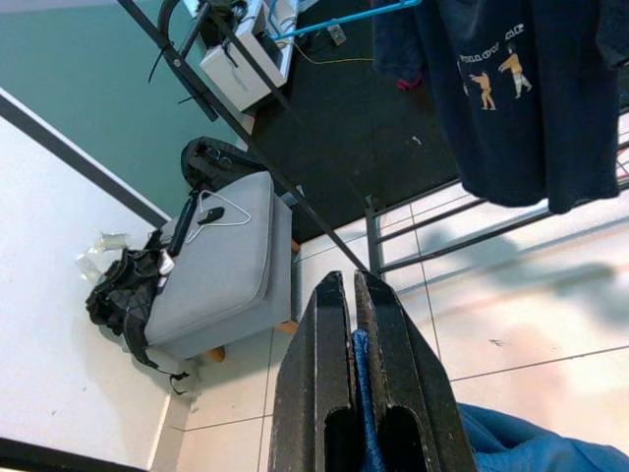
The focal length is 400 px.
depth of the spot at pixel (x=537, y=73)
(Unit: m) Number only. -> 0.600
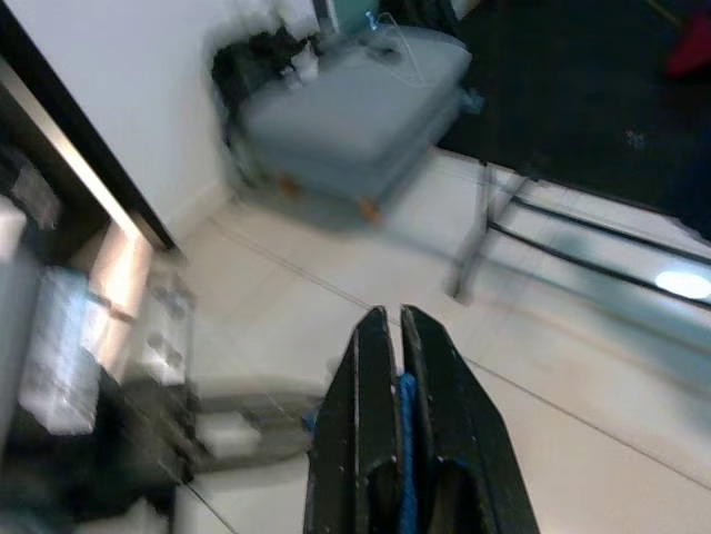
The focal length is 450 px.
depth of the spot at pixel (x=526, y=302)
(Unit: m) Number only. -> 1.087
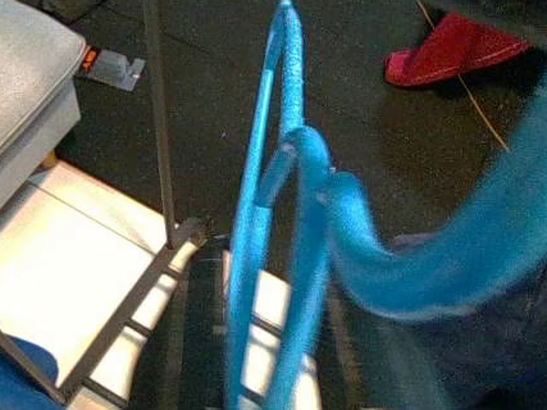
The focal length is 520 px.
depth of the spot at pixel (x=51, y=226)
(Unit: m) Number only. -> 1.034
